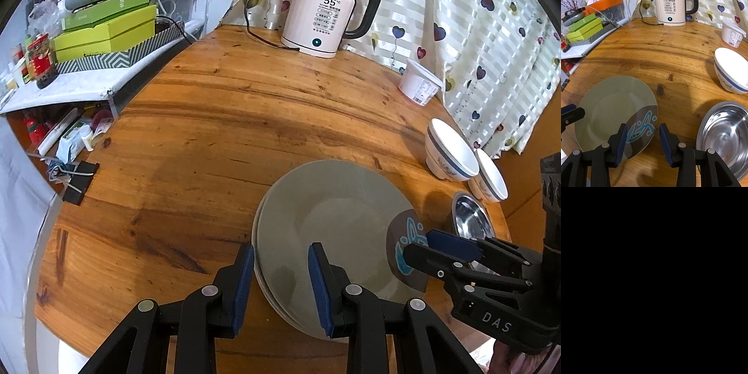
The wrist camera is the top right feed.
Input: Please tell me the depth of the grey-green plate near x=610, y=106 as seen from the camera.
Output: I'd estimate 15.8 cm.
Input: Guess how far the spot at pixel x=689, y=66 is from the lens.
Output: About 22.3 cm.
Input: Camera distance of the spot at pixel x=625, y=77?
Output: Approximately 17.1 cm.
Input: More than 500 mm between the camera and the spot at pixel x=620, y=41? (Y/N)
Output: N
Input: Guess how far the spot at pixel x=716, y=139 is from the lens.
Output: 13.1 cm, roughly.
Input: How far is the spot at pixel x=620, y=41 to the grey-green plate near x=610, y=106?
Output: I get 28.7 cm.
